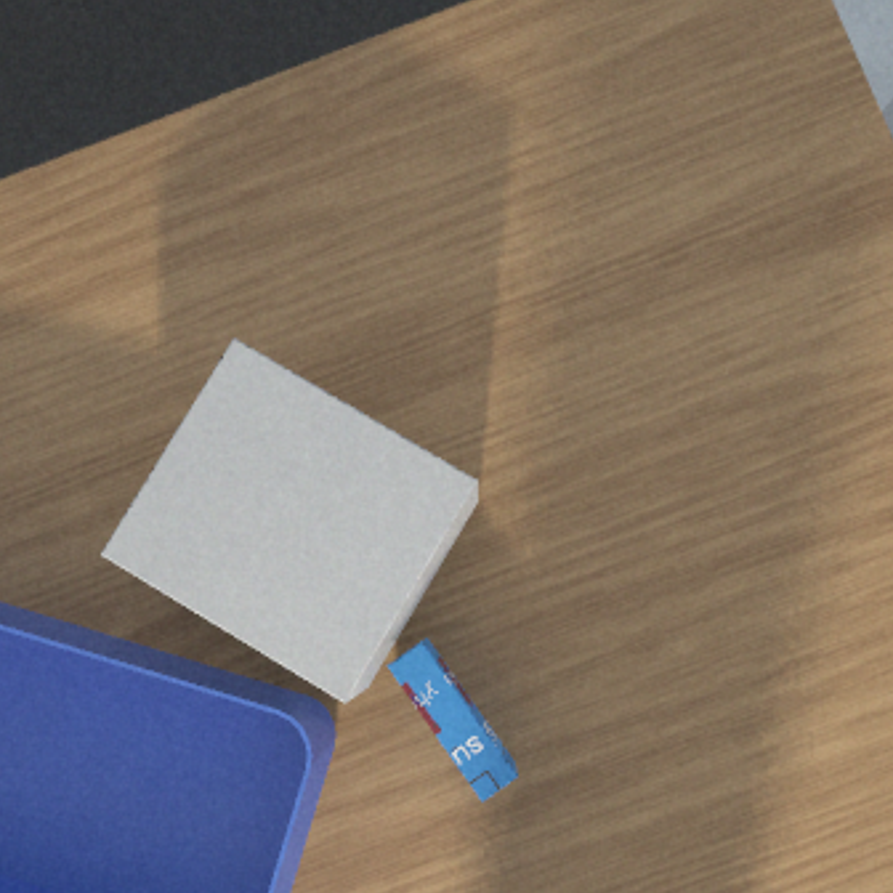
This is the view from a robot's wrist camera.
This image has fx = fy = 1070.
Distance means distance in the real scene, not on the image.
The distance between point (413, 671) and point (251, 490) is 94 millimetres.
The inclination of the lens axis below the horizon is 81°.
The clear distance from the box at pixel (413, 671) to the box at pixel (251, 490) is 4 millimetres.
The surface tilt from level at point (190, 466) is 0°.
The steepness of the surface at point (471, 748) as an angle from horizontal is 1°.
